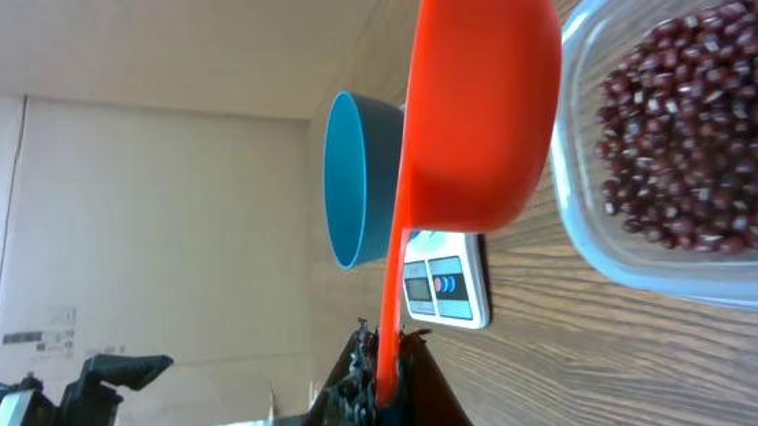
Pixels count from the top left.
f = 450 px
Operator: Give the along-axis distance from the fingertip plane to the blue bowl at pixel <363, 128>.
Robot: 11 inches.
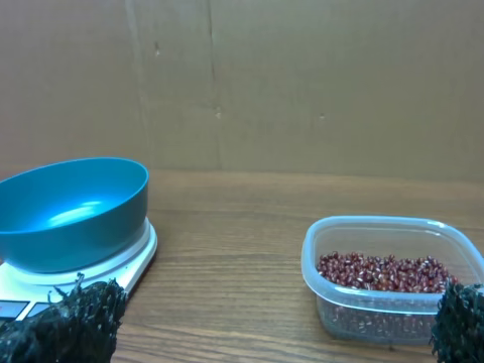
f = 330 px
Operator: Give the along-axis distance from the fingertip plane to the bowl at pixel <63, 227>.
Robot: 7 inches.
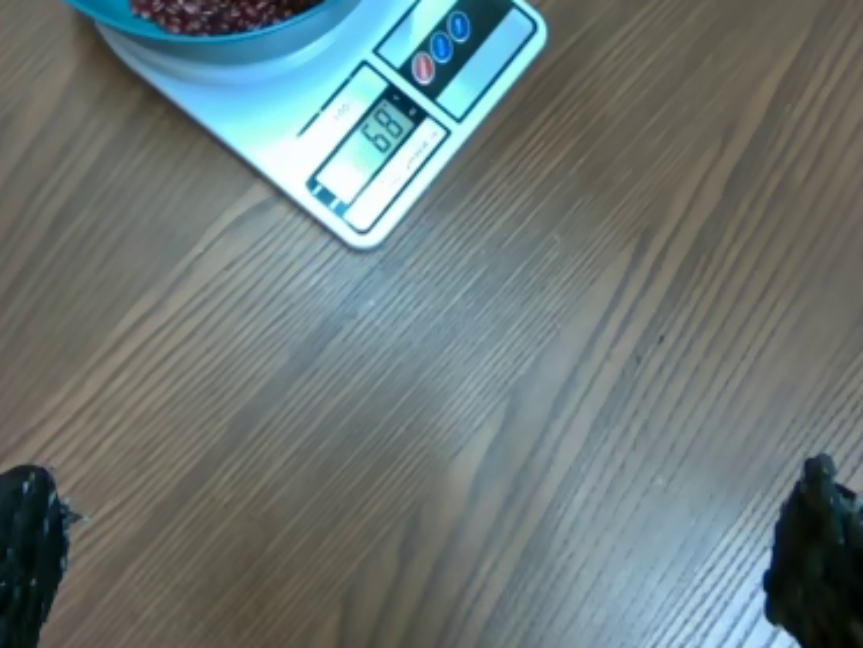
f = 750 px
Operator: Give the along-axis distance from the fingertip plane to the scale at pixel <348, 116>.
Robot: 11 inches.
